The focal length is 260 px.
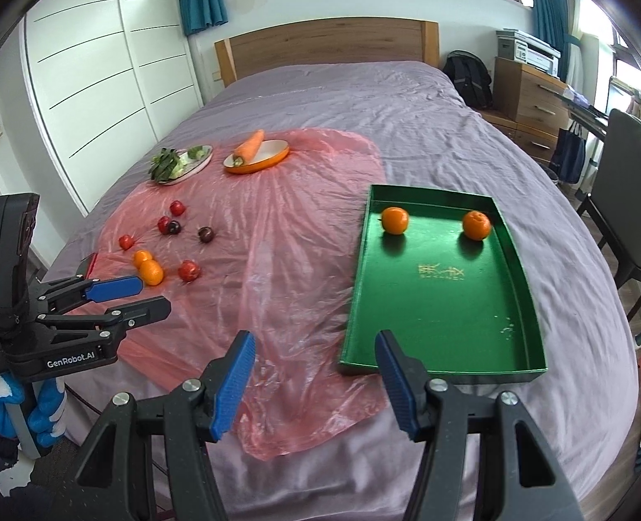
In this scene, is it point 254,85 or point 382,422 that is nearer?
point 382,422

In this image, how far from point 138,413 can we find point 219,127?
3.374ft

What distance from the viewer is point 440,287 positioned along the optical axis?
11.33 inches

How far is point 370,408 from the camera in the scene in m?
0.196

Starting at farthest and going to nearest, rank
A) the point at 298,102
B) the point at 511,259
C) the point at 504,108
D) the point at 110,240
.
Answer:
1. the point at 504,108
2. the point at 298,102
3. the point at 110,240
4. the point at 511,259

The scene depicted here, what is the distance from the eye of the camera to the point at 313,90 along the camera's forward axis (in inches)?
41.27

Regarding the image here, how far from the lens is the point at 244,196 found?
45.4 cm

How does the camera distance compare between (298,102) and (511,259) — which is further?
(298,102)

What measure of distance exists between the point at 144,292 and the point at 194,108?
191.7 centimetres

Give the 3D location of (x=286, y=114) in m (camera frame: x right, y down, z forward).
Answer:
(-0.123, -0.538, 0.826)

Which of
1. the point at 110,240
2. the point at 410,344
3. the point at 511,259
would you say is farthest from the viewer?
the point at 110,240

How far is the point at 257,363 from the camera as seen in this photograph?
0.241 metres

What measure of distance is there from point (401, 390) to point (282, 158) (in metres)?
0.583

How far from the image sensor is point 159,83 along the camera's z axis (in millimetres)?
1143

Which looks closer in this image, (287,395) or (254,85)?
(287,395)

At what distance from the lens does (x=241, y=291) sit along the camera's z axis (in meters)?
0.313

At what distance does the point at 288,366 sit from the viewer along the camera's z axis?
237 millimetres

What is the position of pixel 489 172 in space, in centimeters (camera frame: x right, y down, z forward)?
(37.8, -19.9, 45.7)

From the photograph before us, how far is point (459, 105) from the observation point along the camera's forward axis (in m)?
0.913

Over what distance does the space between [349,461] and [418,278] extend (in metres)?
0.222

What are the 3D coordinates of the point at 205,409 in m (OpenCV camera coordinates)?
(-0.037, 0.048, 0.066)

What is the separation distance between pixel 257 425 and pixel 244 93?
155.7cm

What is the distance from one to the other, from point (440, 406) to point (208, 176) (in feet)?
2.106
